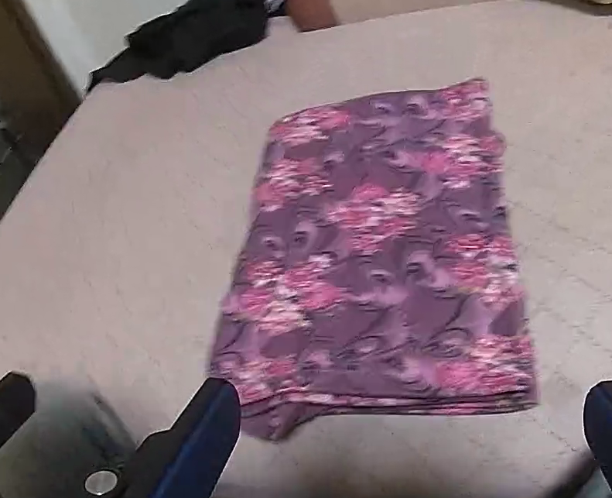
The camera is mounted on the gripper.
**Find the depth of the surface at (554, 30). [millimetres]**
Approximately 508 millimetres

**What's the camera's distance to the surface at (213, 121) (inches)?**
Approximately 24.6 inches

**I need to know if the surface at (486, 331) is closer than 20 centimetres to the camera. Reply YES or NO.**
NO

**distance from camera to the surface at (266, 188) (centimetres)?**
Approximately 39.6 centimetres

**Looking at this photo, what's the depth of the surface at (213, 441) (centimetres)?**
Approximately 10.0 centimetres

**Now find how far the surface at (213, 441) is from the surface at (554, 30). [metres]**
Approximately 0.617 metres

